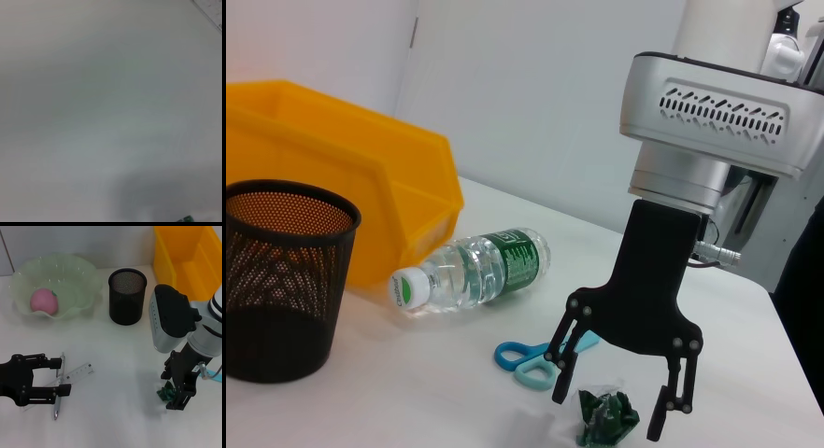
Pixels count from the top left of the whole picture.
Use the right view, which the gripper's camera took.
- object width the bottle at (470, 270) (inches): 2.3
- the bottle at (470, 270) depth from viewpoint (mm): 476
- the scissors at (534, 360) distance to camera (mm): 447
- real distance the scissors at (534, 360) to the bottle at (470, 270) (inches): 3.5
